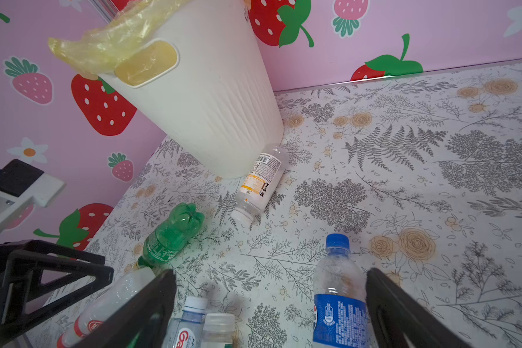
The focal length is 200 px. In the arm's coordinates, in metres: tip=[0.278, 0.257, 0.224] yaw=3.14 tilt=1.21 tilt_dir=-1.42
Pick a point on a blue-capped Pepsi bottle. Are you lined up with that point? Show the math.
Blue-capped Pepsi bottle: at (339, 289)
Spot straight below the gripper: (325, 316)
Gap right in the image ~ 0.018 m
Gap up in the image ~ 0.025 m
Image right, in the arm's axes = (cos(yaw), sin(yaw)) = (cos(3.14), sin(3.14)) = (-1.000, 0.002)
Image up, in the arm's axes = (-sin(yaw), cos(yaw)) = (-0.002, -1.000)
Move = gap right * image right + gap up * image up = 0.018 * (-1.000, 0.002) + 0.025 * (-0.002, -1.000) = (-0.018, -0.025) m
Target = tip + move = (0.278, 0.257) + (-0.018, -0.025) = (0.260, 0.232) m
Distance to move = sqrt((-0.018)**2 + (-0.025)**2) = 0.031 m
Lined up (within 0.02 m)? 0.031 >= 0.02, so no
